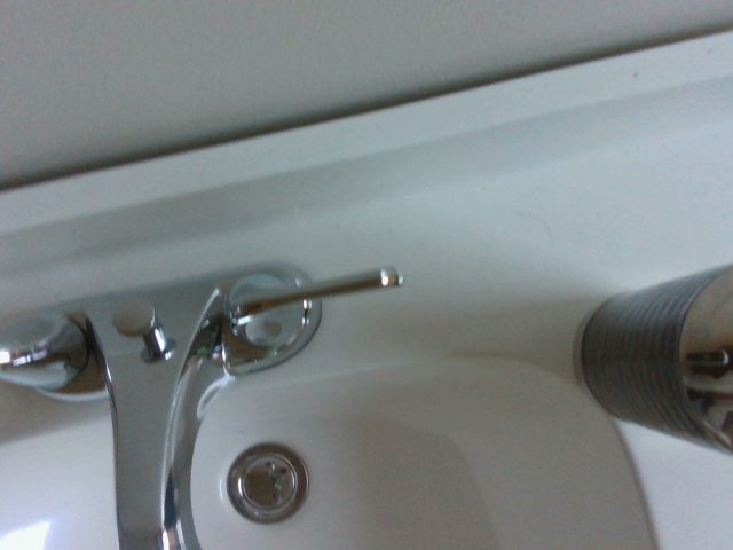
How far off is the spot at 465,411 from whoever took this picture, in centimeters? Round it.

about 32 centimeters

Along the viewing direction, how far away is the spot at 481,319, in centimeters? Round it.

about 32 centimeters

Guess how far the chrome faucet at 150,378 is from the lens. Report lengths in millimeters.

about 278 millimeters

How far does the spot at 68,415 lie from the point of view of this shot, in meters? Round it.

about 0.32 meters

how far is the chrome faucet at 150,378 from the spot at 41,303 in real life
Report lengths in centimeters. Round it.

about 9 centimeters

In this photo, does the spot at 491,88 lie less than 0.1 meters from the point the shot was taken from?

no

